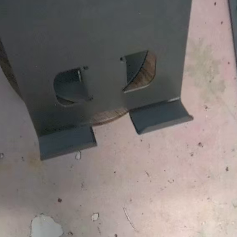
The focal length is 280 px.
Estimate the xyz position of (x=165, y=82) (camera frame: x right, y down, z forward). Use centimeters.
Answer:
(2.0, -1.3, 12.8)

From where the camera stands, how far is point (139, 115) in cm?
12.9

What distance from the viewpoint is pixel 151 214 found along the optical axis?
16.8 cm

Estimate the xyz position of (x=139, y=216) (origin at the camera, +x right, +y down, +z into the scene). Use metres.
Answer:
(0.013, 0.057, 0.166)

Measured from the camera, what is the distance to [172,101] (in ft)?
0.441

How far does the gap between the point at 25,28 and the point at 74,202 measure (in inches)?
3.75

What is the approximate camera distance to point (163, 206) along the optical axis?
170 mm

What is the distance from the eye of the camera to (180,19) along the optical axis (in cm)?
11.3

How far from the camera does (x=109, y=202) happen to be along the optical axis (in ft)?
0.537

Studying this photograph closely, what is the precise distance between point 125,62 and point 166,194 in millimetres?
88

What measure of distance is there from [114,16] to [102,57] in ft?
0.046

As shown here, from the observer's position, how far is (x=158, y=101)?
0.437 feet

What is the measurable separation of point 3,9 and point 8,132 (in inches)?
3.10

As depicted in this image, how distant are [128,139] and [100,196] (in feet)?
0.118

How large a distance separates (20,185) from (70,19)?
0.094m

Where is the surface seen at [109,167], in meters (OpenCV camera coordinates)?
(-0.006, 0.028, 0.166)

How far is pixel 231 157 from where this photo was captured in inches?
7.10

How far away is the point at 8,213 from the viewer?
15.3 cm
